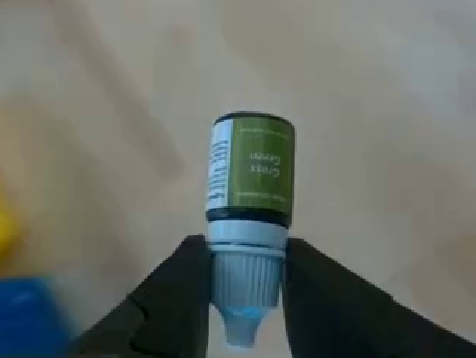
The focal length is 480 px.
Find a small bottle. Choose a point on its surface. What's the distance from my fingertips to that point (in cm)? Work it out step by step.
Where the fingertips would meet: at (246, 257), depth: about 11.0 cm
Small bottle: at (251, 137), depth: about 10.2 cm
Forward = object depth - fingertip depth = 10.2 - 11.0 = -0.8 cm
Right of the fingertips: about 0.0 cm
Down from the fingertips: about -2.7 cm
Total distance = sqrt(forward^2 + right^2 + down^2) = sqrt((-0.8)^2 + 0.0^2 + (-2.7)^2) = 2.8 cm
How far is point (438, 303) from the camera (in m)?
0.165
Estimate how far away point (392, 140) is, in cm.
16.7
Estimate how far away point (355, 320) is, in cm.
6.8
